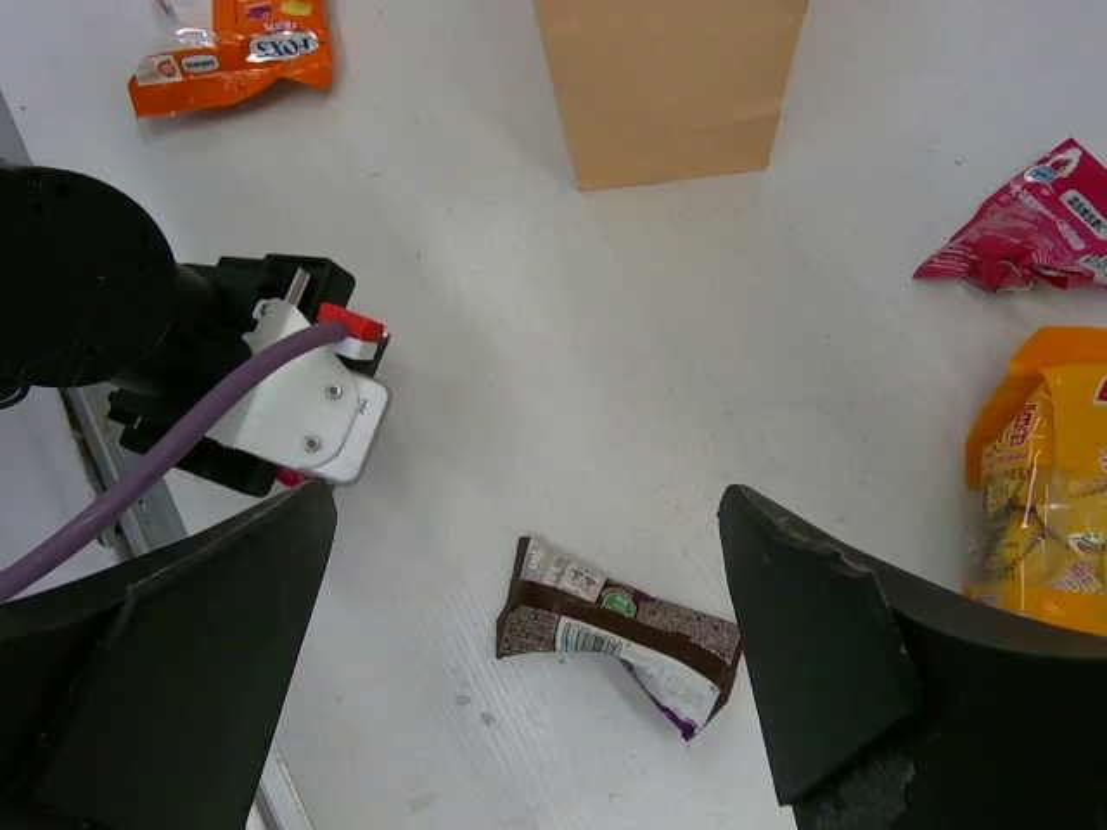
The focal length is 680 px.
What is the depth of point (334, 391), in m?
0.238
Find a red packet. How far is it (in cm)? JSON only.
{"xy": [1040, 232], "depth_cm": 33.2}
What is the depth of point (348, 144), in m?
0.439
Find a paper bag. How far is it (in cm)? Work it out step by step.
Position in the image: (666, 85)
Endpoints: (557, 95), (782, 95)
Apparent span = 782 − 557 = 225 px
True span ≈ 11.1 cm
Distance from the camera = focal length × true span / apparent span = 680 × 11.1 / 225 = 33.5 cm
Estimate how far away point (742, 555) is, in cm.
13.5
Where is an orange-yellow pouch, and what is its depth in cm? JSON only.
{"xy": [1035, 448], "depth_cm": 27.8}
